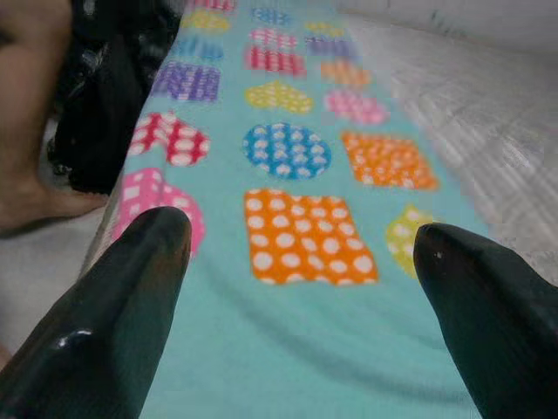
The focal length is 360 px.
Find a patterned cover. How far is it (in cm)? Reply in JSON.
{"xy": [305, 182], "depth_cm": 45.9}
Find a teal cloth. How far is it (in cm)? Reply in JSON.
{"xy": [256, 349], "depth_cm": 28.7}
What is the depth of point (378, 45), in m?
1.02
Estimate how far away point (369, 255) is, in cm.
38.4
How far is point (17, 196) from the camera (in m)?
0.73
